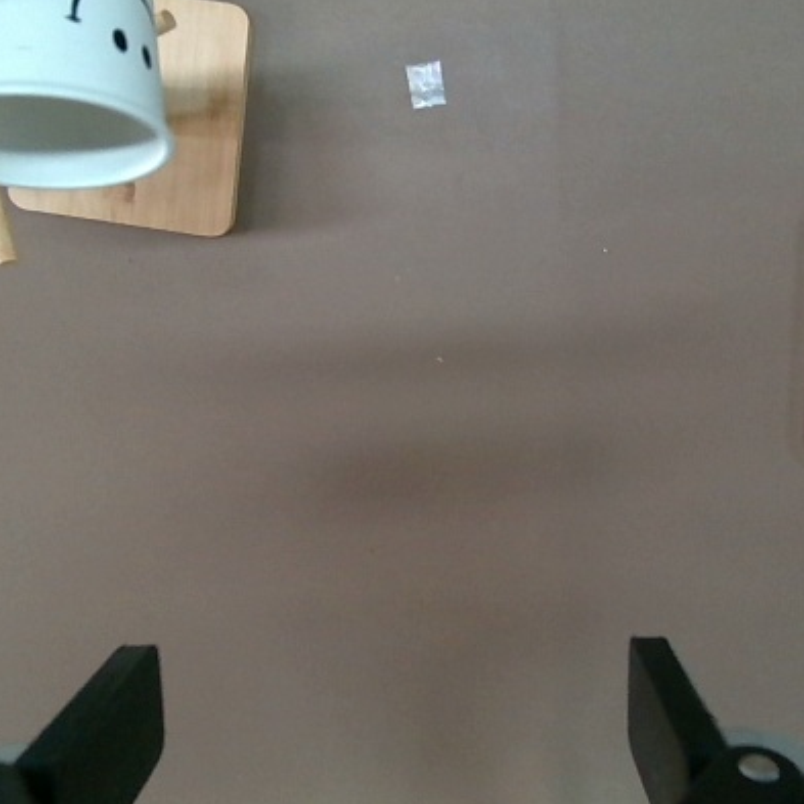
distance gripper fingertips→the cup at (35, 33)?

23.1 centimeters.

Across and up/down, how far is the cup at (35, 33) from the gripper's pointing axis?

Left 12.6 centimeters, then up 16.0 centimeters.

